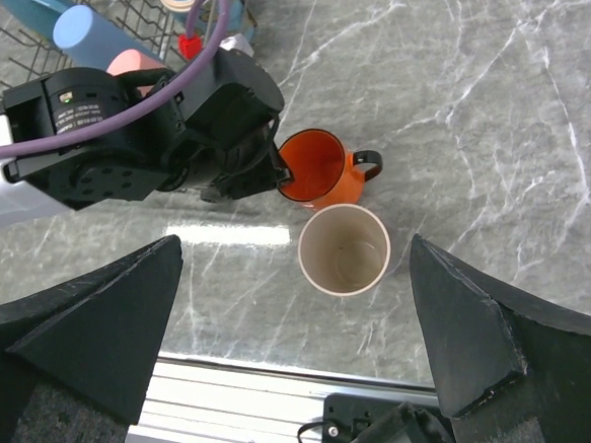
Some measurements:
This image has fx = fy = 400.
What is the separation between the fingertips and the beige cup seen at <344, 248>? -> 353 millimeters
